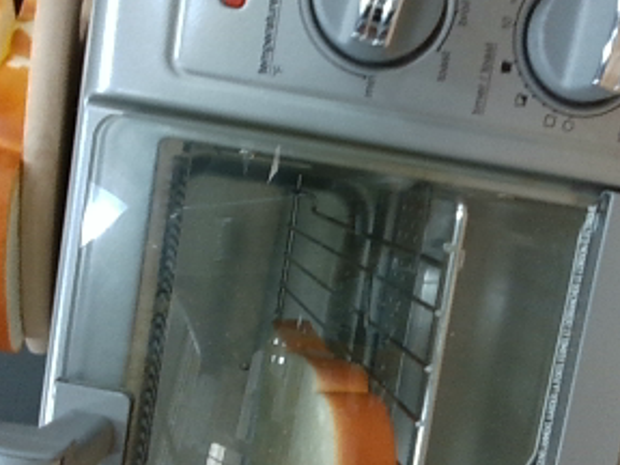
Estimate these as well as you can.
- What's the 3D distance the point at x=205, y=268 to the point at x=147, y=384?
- 1.6 inches
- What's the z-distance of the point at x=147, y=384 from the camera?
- 8.0 inches
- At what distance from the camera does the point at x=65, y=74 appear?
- 8.9 inches
